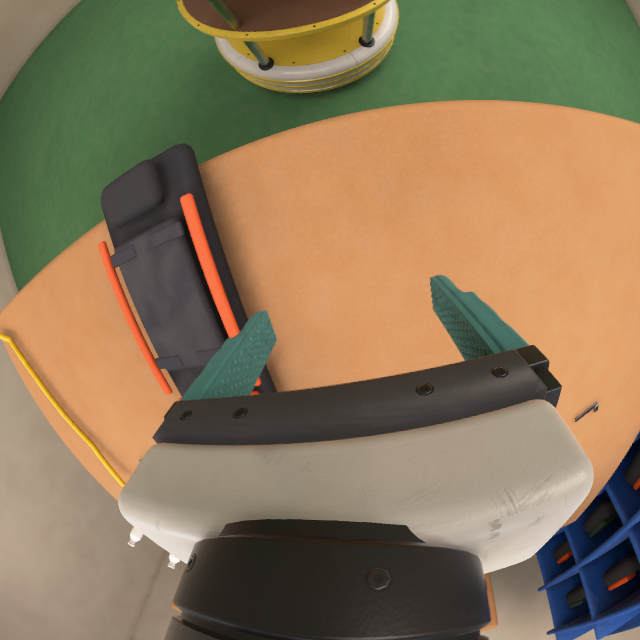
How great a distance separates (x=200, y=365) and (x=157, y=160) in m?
0.238

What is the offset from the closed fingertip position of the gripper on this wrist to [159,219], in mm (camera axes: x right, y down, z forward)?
(-193, -102, 71)

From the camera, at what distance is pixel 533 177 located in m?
0.219

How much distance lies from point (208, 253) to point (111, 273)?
0.144 meters

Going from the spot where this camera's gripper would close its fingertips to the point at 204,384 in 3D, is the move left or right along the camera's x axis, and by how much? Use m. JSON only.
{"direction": "left", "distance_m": 0.071}

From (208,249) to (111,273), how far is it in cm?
14.4

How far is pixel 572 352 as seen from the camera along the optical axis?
298mm

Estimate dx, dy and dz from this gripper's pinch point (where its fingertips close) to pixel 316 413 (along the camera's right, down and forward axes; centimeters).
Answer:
(-2.1, 3.0, -11.7)

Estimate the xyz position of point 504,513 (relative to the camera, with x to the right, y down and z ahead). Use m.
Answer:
(0.030, 0.031, 0.031)

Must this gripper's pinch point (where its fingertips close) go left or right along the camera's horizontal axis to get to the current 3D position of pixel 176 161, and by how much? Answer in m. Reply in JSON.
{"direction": "left", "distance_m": 0.166}

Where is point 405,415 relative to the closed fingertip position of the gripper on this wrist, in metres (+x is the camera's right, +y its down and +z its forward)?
(0.000, 0.028, -0.126)

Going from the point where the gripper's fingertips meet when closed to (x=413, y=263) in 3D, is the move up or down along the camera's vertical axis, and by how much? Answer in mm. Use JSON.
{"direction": "up", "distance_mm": 53}

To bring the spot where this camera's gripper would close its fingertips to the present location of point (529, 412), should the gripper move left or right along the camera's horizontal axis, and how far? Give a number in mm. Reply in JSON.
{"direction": "right", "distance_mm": 24}

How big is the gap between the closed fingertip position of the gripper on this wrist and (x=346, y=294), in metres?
0.121

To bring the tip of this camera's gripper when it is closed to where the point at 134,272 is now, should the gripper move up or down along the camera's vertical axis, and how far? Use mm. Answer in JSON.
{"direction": "up", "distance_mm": 47}

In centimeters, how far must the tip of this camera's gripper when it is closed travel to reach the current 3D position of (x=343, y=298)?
12.2

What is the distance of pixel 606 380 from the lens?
0.310 metres

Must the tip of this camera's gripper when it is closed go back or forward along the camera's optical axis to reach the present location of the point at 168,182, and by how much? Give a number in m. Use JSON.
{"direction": "forward", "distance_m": 0.054}

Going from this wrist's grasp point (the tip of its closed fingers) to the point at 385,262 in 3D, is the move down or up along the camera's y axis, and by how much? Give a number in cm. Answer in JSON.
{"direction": "up", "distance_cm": 5.3}

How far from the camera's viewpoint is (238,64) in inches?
22.69
